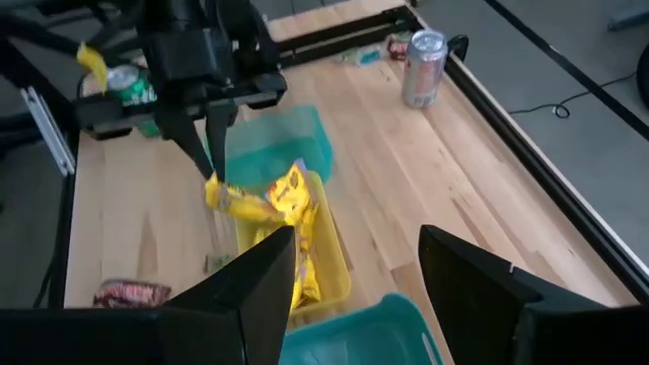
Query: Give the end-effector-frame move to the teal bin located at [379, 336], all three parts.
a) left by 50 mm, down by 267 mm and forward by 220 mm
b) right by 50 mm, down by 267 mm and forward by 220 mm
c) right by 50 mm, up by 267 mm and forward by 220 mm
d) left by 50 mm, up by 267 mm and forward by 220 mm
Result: b
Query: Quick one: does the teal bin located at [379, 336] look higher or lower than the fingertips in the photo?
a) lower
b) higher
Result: a
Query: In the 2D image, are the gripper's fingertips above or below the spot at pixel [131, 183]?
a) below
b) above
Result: a
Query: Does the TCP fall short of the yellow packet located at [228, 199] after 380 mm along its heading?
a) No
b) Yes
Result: a
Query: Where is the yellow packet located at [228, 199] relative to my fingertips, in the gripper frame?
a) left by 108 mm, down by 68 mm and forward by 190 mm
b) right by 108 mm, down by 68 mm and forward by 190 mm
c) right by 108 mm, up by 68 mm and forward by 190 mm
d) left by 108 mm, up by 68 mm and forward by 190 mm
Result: a
